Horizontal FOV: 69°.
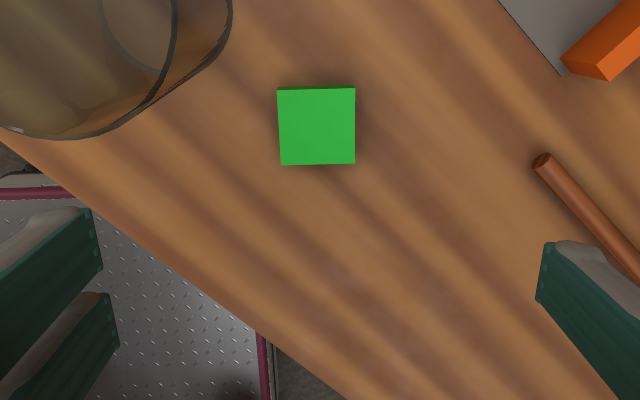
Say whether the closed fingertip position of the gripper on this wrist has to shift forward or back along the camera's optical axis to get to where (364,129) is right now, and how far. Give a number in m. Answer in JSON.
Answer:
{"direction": "forward", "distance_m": 0.154}

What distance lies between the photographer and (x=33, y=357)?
0.347 feet

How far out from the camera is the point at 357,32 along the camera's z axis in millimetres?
264

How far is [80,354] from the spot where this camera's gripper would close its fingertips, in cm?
6.5

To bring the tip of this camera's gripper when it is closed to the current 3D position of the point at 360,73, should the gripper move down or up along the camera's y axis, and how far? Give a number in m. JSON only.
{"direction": "up", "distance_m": 0.095}

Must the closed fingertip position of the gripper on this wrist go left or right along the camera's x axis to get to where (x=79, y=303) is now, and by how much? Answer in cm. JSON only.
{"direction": "left", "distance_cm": 6.5}

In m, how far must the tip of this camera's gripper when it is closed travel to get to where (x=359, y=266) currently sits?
0.193

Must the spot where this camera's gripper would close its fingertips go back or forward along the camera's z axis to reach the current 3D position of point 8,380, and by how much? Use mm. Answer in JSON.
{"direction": "back", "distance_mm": 32}

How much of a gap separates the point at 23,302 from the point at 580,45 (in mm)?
284

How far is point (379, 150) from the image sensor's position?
0.290 m

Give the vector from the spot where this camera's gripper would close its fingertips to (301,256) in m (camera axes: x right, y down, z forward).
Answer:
(-0.013, 0.017, 0.186)

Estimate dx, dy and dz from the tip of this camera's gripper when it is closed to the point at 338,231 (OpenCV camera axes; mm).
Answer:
(11, 0, 179)

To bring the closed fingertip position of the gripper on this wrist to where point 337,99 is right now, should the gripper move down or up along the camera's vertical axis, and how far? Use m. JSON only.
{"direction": "up", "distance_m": 0.078}

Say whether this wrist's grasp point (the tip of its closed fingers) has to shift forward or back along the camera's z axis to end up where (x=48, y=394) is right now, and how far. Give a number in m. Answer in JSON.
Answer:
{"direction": "back", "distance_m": 0.029}

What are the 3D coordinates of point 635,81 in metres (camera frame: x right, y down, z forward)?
(0.187, -0.070, 0.276)

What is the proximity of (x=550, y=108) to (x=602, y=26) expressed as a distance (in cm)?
5.0

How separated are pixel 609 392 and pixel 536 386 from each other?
59mm

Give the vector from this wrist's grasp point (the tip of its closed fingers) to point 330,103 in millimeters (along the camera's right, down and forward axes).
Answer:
(5, -76, 134)

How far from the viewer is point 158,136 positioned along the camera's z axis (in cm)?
28.5

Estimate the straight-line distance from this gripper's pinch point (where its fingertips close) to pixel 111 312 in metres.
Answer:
0.061
